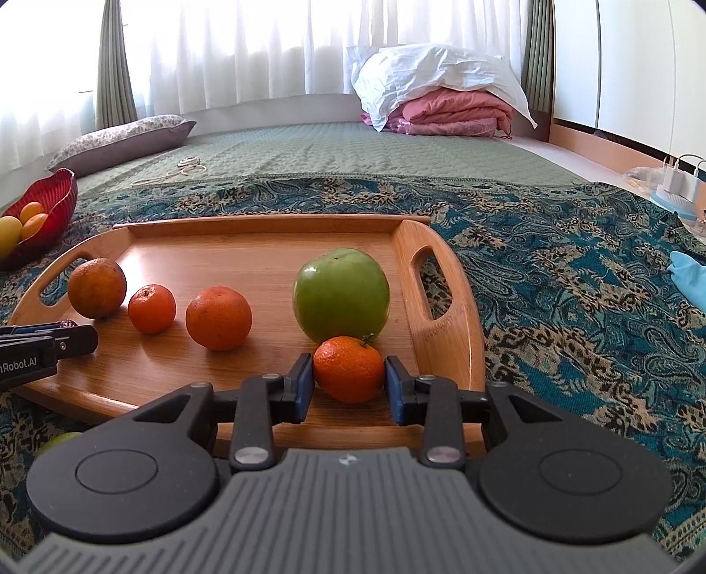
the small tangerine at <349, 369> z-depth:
5 inches
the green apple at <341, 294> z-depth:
7 inches
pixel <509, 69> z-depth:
45 inches
